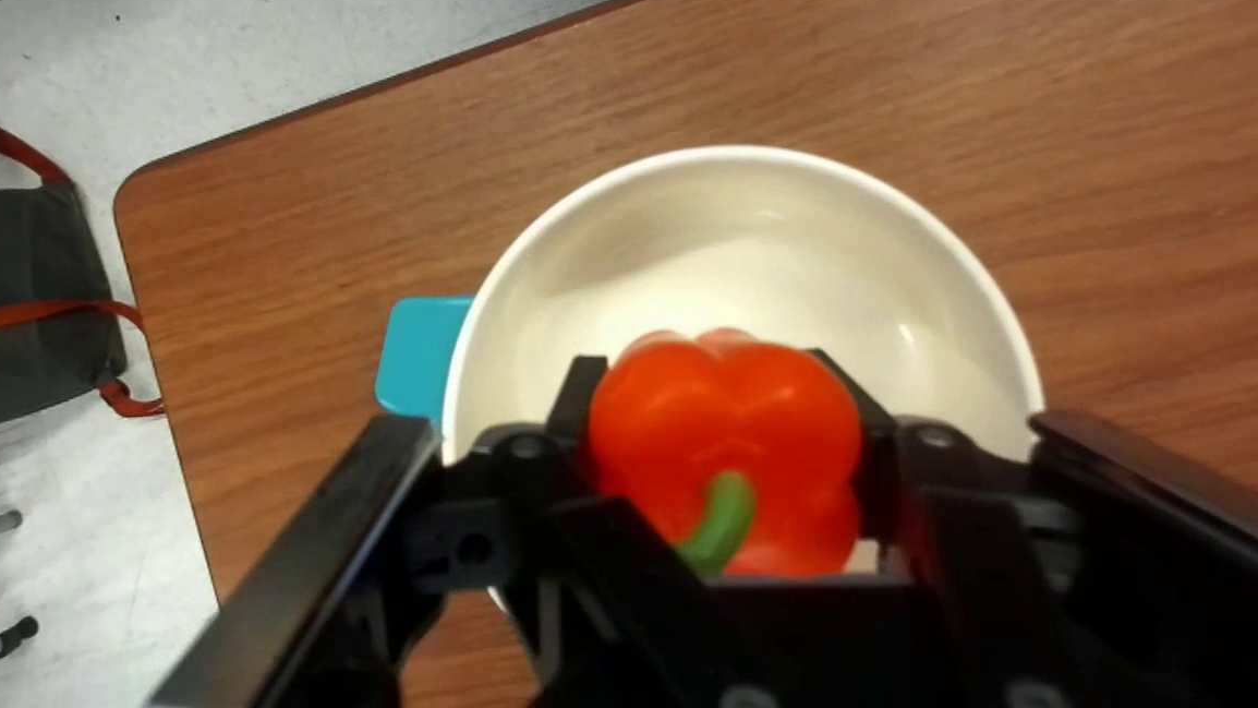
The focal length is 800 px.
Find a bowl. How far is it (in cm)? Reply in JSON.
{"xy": [748, 237], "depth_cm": 21.9}
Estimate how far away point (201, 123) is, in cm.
104.9
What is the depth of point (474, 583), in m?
0.117
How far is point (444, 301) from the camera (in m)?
0.189
